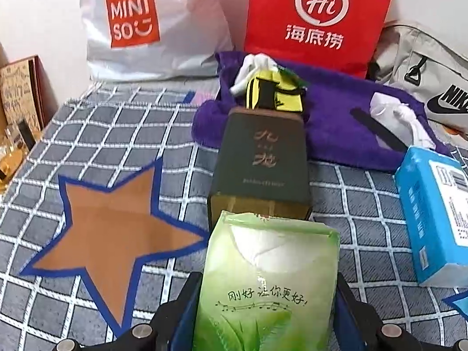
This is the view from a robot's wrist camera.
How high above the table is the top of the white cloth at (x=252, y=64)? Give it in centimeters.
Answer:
around 5.6 centimeters
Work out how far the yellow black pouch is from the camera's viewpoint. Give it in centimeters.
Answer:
around 34.7 centimeters
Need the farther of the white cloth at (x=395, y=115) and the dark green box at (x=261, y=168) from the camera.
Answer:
the white cloth
